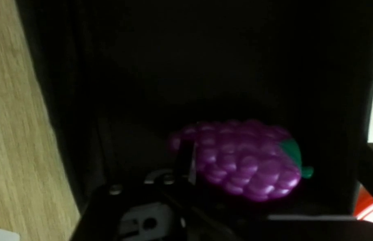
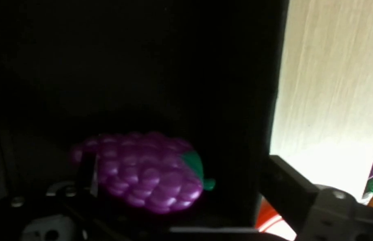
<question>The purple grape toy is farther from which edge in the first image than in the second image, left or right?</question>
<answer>Left</answer>
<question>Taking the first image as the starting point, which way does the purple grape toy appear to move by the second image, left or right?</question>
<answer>Left</answer>
